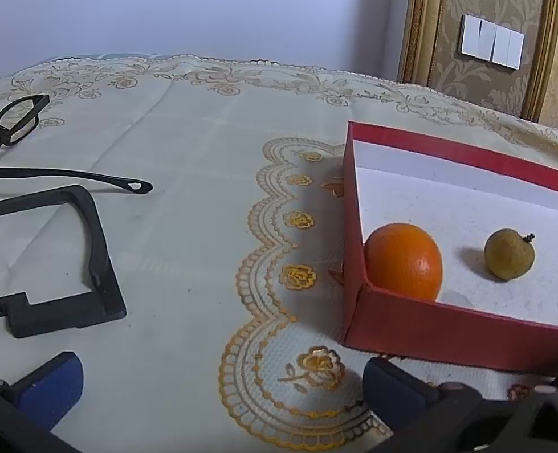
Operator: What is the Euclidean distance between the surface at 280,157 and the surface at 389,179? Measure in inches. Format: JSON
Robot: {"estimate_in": 3.2}
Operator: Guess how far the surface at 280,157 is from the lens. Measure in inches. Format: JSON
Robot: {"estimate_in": 12.6}
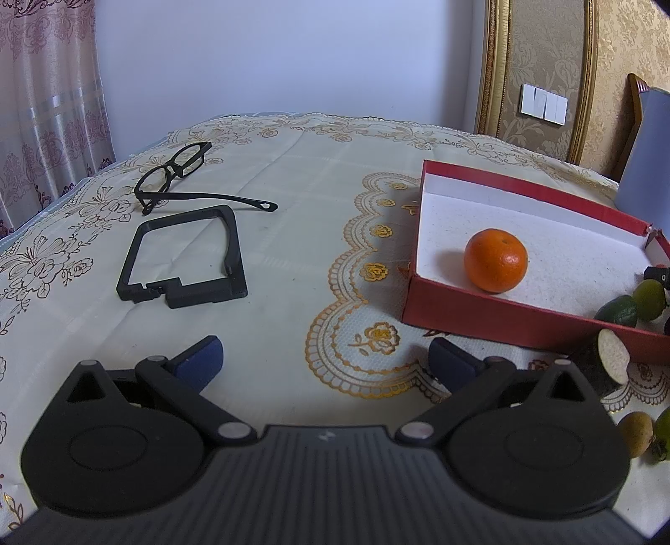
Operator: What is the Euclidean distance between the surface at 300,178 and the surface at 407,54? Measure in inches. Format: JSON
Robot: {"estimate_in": 26.1}
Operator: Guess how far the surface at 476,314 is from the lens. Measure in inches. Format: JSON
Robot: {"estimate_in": 5.7}
